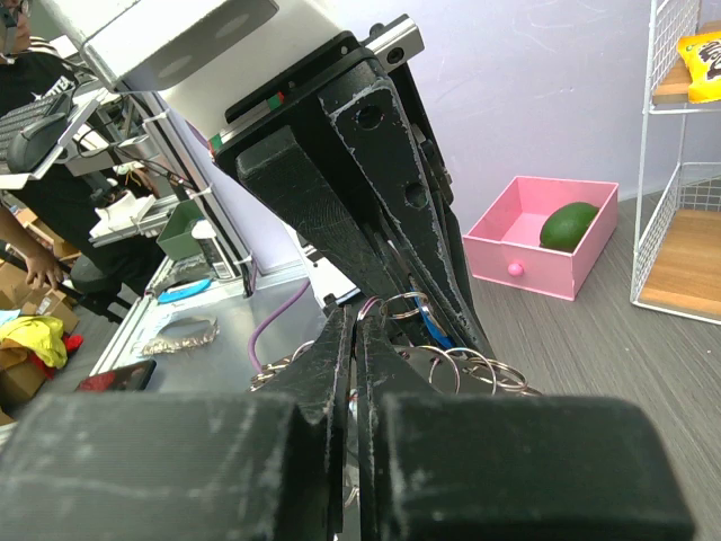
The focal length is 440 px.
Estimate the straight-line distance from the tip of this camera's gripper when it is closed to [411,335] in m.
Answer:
0.031

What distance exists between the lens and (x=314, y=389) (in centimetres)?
8.2

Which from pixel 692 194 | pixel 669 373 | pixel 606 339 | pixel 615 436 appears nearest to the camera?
pixel 615 436

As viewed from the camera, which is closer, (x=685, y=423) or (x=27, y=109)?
(x=685, y=423)

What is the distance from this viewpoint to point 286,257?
2.731 ft

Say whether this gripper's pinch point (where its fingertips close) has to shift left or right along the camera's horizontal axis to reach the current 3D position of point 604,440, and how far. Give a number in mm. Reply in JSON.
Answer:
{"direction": "right", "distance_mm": 21}

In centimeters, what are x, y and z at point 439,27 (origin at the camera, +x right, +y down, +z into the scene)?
(10.8, -33.6, 60.7)

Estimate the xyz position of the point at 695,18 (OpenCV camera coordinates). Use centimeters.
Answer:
(34.7, -26.1, 45.5)

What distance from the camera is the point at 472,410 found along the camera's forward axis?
0.111 ft

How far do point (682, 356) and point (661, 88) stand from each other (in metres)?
0.269

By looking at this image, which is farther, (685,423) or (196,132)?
(196,132)

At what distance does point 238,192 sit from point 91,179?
730 millimetres

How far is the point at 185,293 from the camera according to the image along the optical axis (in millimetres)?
883

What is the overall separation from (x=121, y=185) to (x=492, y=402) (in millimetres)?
1458

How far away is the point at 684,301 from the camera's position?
0.490m

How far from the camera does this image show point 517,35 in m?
0.607

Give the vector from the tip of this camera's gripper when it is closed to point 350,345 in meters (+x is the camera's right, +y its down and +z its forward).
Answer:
(0.000, 0.002, -0.031)

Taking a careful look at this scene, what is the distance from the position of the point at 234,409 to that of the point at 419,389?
53mm

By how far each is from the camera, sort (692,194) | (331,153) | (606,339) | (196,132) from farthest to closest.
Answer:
(196,132) → (692,194) → (606,339) → (331,153)

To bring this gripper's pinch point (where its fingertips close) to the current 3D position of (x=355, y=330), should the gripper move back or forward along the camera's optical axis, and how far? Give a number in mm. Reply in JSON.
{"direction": "back", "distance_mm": 19}

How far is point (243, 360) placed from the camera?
0.675 m

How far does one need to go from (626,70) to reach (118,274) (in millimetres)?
1450

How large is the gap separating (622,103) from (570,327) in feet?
1.203

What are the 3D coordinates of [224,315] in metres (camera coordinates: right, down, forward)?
(-0.246, 0.080, 0.788)

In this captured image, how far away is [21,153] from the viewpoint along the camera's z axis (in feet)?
1.856

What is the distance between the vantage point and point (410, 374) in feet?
0.296

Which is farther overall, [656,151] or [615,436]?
[656,151]
